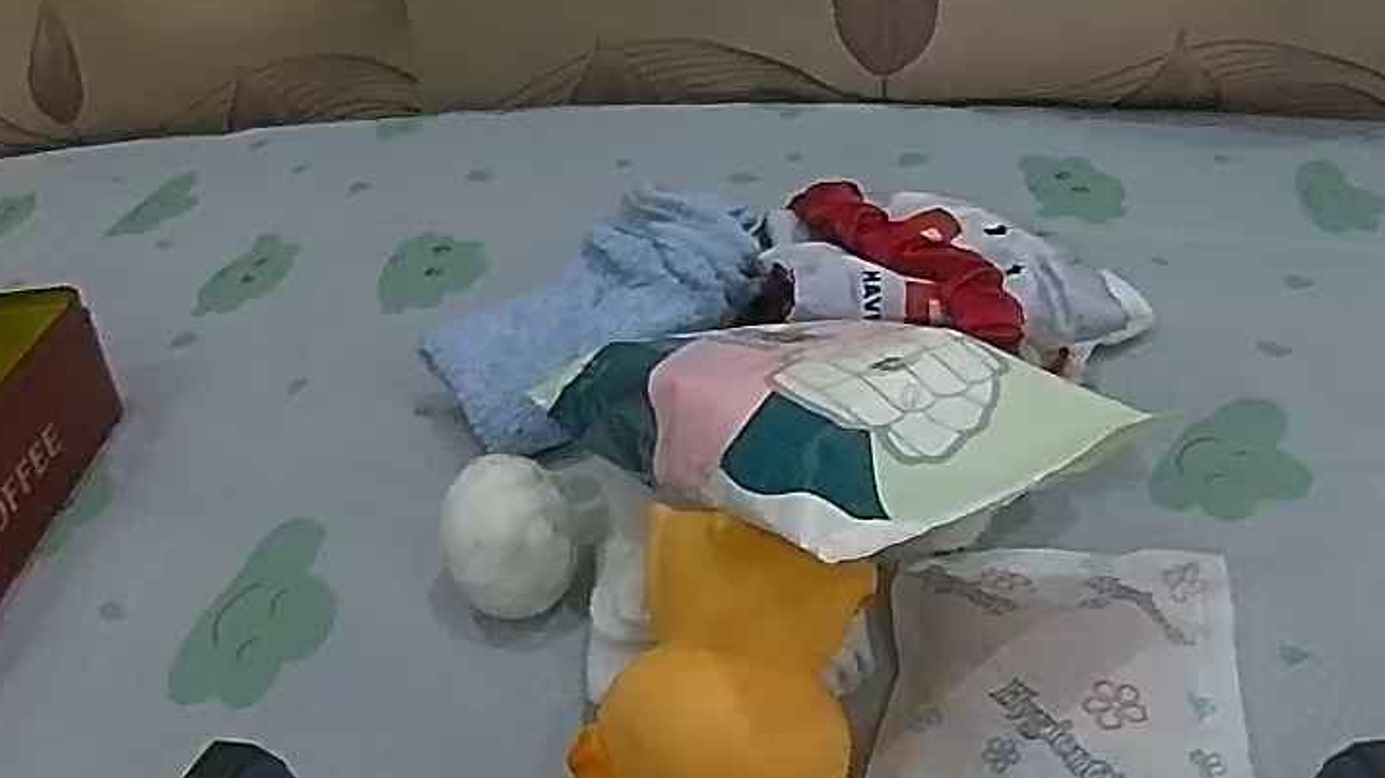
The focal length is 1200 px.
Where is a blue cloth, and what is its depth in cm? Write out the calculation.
Location: (676, 257)
Edge pixels: (462, 406), (743, 220)
Apparent span = √((743 - 462)² + (406 - 220)²) = 337 px
Physical span ≈ 10.6 cm
Distance from the camera = focal length · physical span / apparent span = 1200 · 10.6 / 337 = 37.7 cm
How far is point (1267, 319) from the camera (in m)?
0.420
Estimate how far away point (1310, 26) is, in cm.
53.1
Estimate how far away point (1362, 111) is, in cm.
56.5
